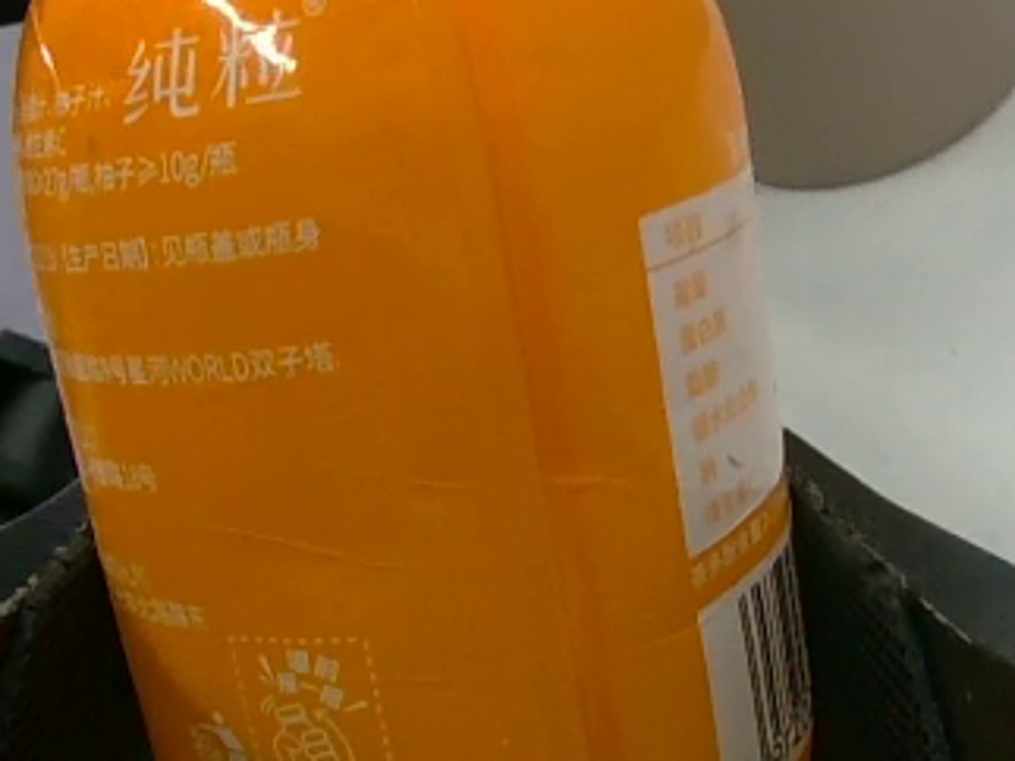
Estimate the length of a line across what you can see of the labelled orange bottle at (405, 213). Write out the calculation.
Actual size ≈ 5.4 cm
Endpoints: (34, 255), (749, 175)
Apparent size = √((749 − 34)² + (255 − 175)²) = 719 px
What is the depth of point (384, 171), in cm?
7.8
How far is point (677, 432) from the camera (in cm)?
8.7
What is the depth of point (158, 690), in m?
0.09
